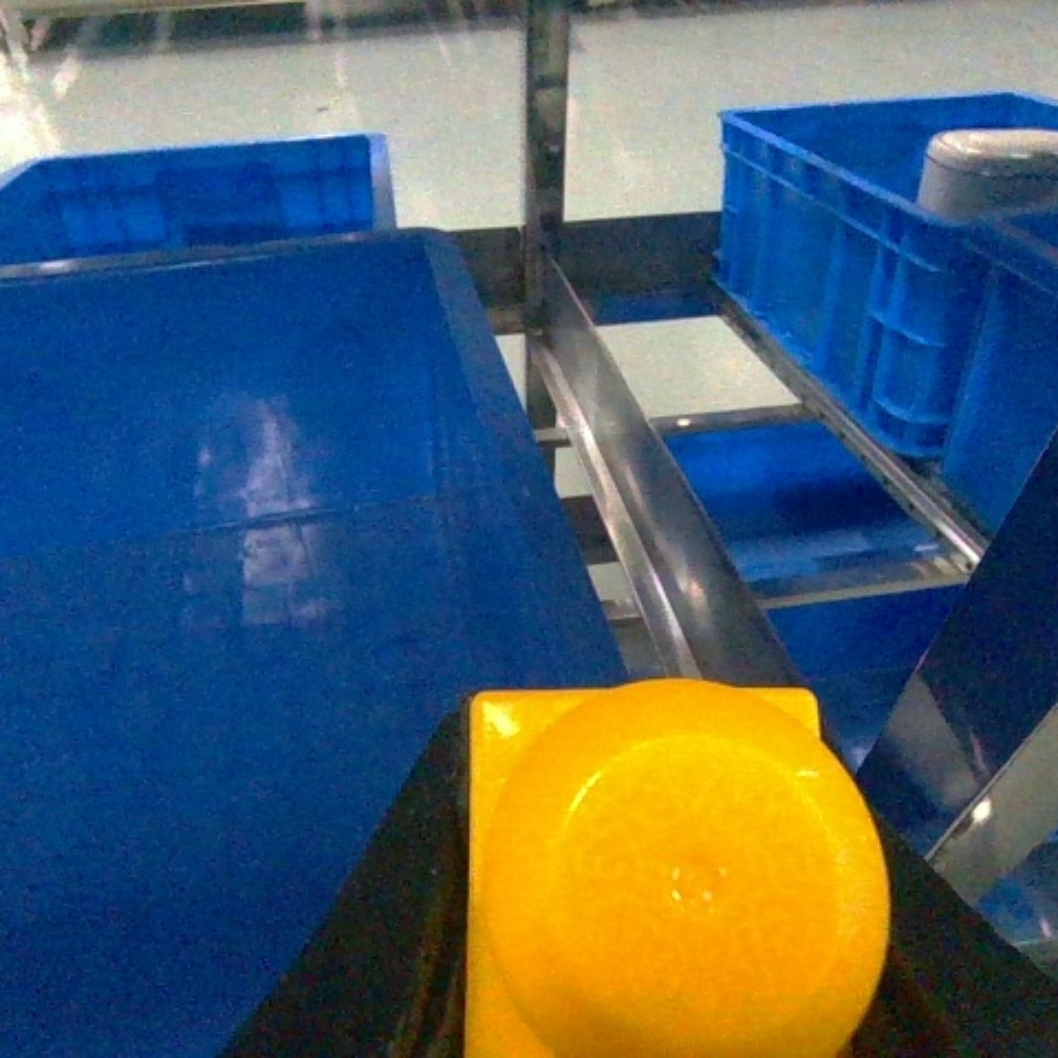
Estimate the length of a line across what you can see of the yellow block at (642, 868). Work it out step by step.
True size ≈ 3.3 cm
Edge pixels: (468, 868), (887, 868)
Size in pixels = 887 − 468 = 419 px
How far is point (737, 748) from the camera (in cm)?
6.6
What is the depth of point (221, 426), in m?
0.51
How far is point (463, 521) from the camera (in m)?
0.42
